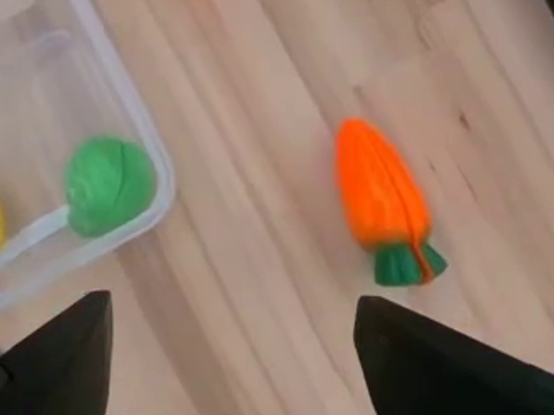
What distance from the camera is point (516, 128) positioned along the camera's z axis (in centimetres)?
32.4

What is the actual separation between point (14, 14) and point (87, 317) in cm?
30.7

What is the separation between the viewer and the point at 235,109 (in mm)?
325

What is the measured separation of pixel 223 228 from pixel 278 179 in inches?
1.68

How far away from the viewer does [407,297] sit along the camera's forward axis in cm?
32.3

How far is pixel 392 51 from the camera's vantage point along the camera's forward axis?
32.5 cm

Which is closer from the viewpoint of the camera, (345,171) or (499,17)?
(345,171)

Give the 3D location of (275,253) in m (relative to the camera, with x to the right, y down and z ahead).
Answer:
(-0.002, 0.027, 0.323)

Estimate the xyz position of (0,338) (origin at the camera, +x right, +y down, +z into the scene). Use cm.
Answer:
(-17.5, 8.4, 32.1)

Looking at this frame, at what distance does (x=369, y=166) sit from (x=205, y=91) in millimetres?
106

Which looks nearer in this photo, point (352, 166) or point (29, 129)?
point (352, 166)

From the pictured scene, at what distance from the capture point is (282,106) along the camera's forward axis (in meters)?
0.325

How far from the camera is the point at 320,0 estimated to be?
326 millimetres

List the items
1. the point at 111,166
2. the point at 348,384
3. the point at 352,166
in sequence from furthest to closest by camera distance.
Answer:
the point at 348,384, the point at 352,166, the point at 111,166

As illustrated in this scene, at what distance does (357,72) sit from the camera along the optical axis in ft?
1.067

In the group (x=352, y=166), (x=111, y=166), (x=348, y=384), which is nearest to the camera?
(x=111, y=166)

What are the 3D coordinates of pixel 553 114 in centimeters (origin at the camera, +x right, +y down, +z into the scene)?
(14.5, -4.9, 32.5)

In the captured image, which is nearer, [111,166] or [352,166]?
[111,166]

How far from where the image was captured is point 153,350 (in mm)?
321

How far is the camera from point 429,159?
324 mm

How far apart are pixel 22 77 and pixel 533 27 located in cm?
29.5

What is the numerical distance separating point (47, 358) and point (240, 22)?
0.286m
